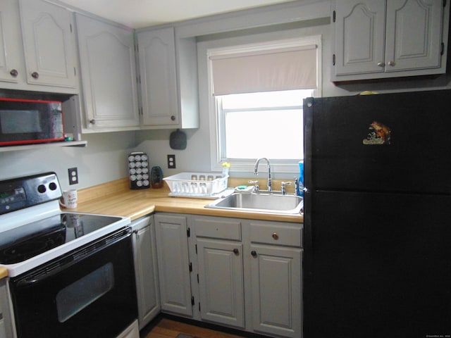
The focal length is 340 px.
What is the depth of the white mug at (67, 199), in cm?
228.5
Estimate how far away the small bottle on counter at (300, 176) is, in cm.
236.9
